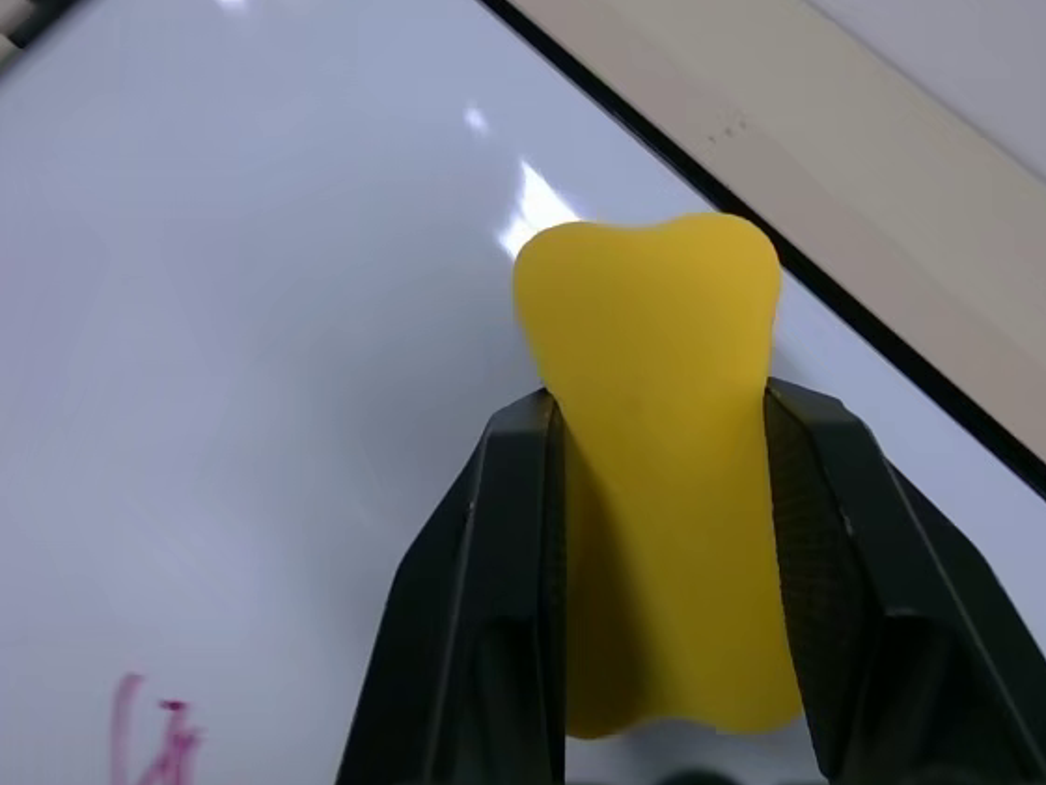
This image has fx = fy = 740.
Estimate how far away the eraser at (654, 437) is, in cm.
9.5
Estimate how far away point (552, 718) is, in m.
0.069
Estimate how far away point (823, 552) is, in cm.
7.2
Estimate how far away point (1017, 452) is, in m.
0.126
